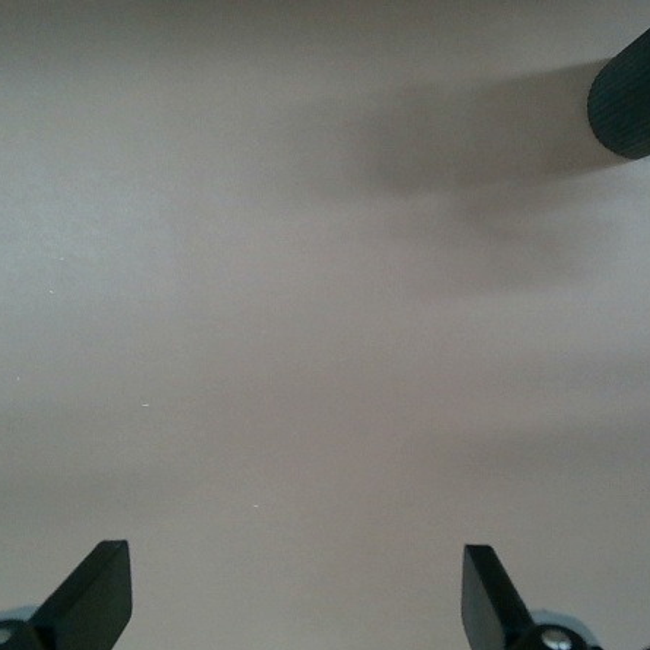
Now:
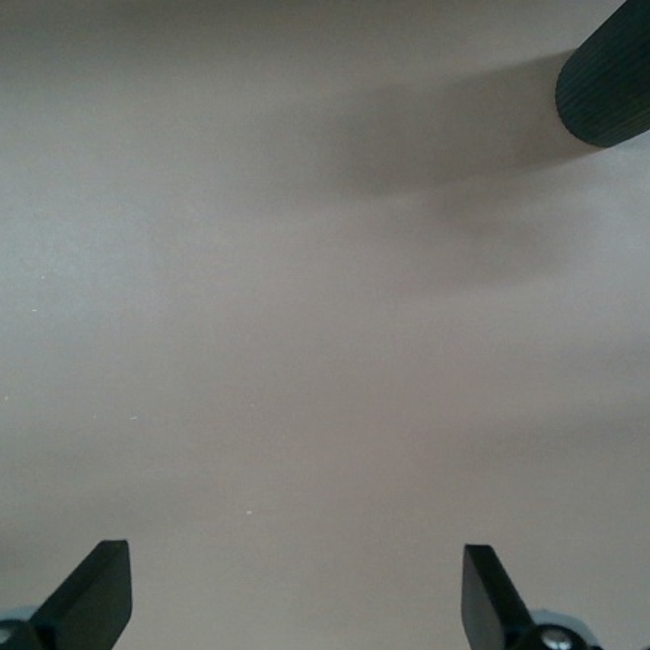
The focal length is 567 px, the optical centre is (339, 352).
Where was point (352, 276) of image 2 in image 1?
[373, 275]
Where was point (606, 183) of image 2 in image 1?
[633, 195]
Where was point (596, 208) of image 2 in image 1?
[621, 219]
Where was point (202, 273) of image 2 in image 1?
[222, 264]
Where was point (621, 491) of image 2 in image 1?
[629, 504]
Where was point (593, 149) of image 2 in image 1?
[622, 160]
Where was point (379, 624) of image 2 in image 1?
[379, 624]
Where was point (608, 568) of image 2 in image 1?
[611, 581]
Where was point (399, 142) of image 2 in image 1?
[427, 142]
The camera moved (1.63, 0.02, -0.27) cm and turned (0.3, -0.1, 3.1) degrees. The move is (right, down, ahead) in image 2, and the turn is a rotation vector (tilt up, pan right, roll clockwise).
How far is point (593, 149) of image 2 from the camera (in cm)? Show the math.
In image 1: (622, 160)
Lens distortion: small
Corrected for the turn = (622, 160) rotated by (-0.3, 0.1, -3.1) degrees = (612, 148)
Disparity in x = 612 - 593 = 19 px
Pixels from centre = 612 - 339 = 273 px
Depth = (focal length * move right - pixels from centre * move ahead) / disparity = (567 * 1.63 - 273 * (-0.27)) / 19 = (924.21 - (-73.71)) / 19 = 997.92 / 19 = 52.5 cm
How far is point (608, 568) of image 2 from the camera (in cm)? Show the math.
In image 1: (611, 581)
Lens distortion: small
Corrected for the turn = (611, 581) rotated by (-0.3, 0.1, -3.1) degrees = (625, 570)
Disparity in x = 625 - 608 = 17 px
Pixels from centre = 625 - 339 = 286 px
Depth = (focal length * move right - pixels from centre * move ahead) / disparity = (567 * 1.63 - 286 * (-0.27)) / 17 = (924.21 - (-77.22)) / 17 = 1001.43 / 17 = 58.9 cm
